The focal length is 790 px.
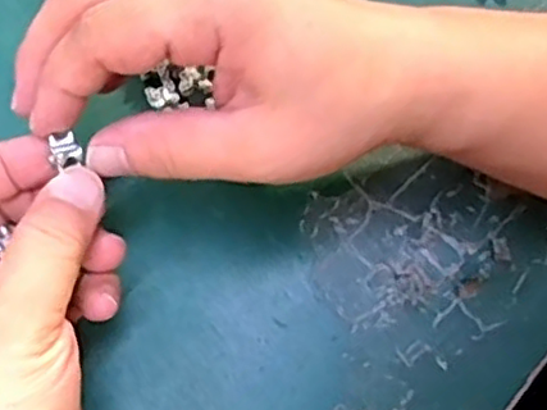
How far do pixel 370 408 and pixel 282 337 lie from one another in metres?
0.039

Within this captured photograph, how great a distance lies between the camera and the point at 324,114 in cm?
22.4

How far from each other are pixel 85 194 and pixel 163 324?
0.070 metres

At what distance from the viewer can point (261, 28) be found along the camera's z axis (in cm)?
21.3

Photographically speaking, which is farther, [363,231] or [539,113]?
[363,231]

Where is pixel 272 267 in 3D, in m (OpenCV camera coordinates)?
(-0.001, 0.023, 0.293)

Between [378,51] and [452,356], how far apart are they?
11.9 cm

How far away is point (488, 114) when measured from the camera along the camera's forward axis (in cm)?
24.4

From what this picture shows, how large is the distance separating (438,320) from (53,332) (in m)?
0.143

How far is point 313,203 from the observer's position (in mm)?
301

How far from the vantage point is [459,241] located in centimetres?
29.9

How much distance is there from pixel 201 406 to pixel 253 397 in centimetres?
1.8

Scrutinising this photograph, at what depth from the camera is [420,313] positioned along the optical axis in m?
0.292

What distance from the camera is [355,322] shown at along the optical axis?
28.9 centimetres

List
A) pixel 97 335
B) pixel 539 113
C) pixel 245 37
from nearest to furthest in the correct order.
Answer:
1. pixel 245 37
2. pixel 539 113
3. pixel 97 335

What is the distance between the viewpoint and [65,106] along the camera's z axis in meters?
0.229

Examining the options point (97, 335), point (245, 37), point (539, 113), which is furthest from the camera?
point (97, 335)

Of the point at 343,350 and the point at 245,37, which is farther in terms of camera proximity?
the point at 343,350

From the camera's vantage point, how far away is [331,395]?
28.0cm

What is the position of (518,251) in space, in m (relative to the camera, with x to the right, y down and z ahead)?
(0.091, 0.017, 0.301)

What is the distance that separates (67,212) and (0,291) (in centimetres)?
3.2

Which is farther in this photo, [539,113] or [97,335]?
[97,335]

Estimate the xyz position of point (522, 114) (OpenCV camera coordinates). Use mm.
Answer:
(75, -28, 246)
